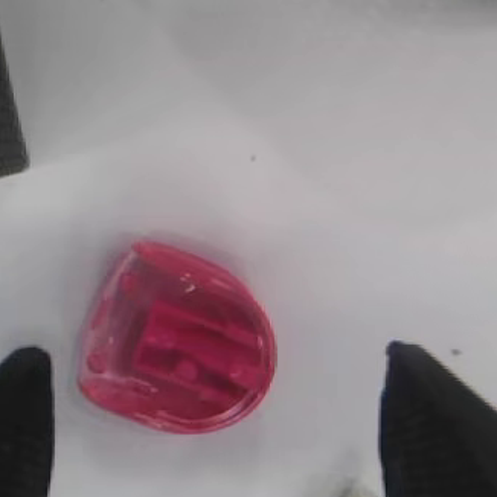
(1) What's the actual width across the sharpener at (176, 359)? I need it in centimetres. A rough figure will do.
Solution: About 4cm.
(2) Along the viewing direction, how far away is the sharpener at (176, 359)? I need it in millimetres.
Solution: About 157mm.
